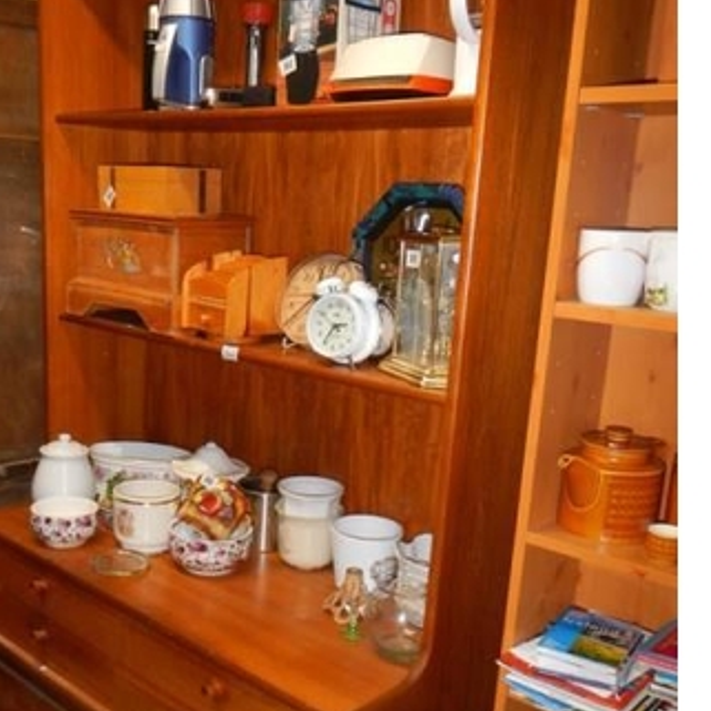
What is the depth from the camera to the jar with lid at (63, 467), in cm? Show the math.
Edges: (63, 433), (63, 497)
Physical span across the view ≈ 14.5 cm
Span in pixels = 497 − 433 = 64 px
Focal length ≈ 920 px
Distance from the camera = focal length × physical span ÷ span in pixels = 920 × 14.5 ÷ 64 = 208.4 cm
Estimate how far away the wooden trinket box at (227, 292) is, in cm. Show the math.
Edges: (180, 298), (283, 297)
Physical span across the view ≈ 20.3 cm
Span in pixels = √((283 − 180)² + (298 − 297)²) = 103 px
Distance from the camera = focal length × physical span ÷ span in pixels = 920 × 20.3 ÷ 103 = 181.3 cm
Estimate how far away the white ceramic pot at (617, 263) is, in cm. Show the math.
Edges: (612, 228), (612, 307)
Physical span across the view ≈ 11.5 cm
Span in pixels = 307 − 228 = 79 px
Distance from the camera = focal length × physical span ÷ span in pixels = 920 × 11.5 ÷ 79 = 133.9 cm
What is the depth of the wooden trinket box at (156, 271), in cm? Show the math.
Edges: (69, 242), (249, 246)
Physical span across the view ≈ 38.3 cm
Span in pixels = √((249 − 69)² + (246 − 242)²) = 180 px
Distance from the camera = focal length × physical span ÷ span in pixels = 920 × 38.3 ÷ 180 = 195.8 cm
